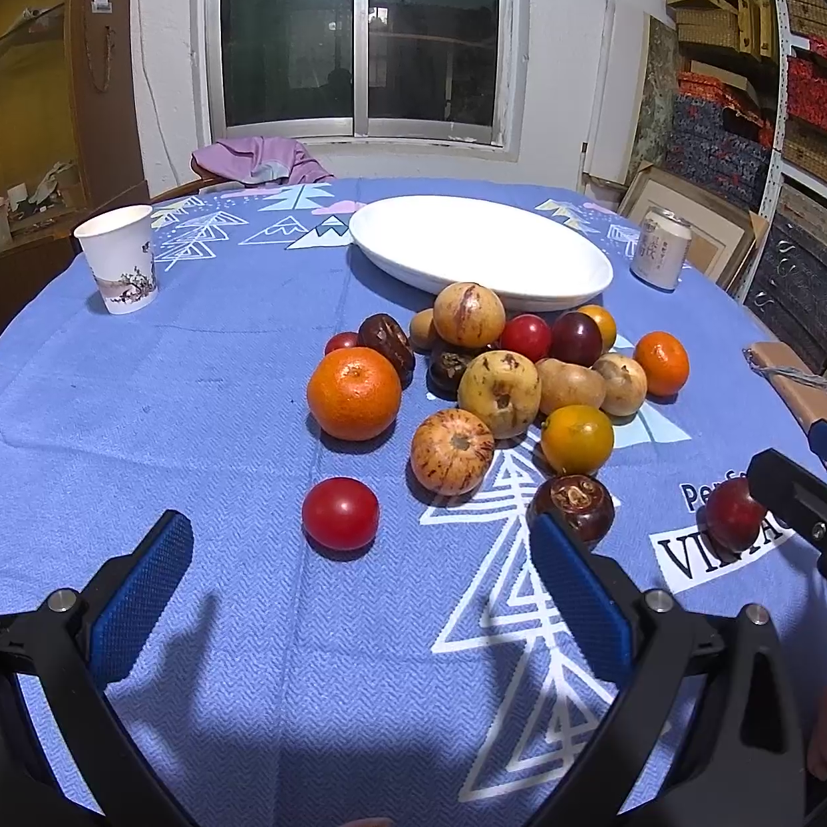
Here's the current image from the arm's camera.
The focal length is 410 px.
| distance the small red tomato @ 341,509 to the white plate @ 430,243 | 33.3 centimeters |
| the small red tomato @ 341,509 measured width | 3.0 centimeters |
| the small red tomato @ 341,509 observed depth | 15.3 centimeters |
